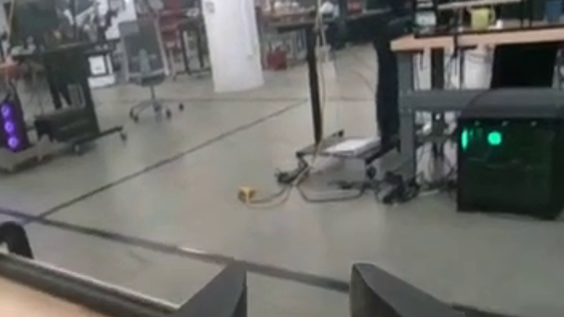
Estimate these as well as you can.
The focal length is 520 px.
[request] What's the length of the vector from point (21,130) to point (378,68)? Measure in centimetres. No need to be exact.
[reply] Roughly 292 cm
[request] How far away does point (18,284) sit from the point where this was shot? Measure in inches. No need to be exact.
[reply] Roughly 22 in
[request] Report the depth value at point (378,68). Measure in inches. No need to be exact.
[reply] Roughly 137 in
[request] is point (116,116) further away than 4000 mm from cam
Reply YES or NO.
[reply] YES
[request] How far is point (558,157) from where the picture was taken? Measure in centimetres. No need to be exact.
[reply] Roughly 244 cm
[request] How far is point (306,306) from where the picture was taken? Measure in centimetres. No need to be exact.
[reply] Roughly 197 cm
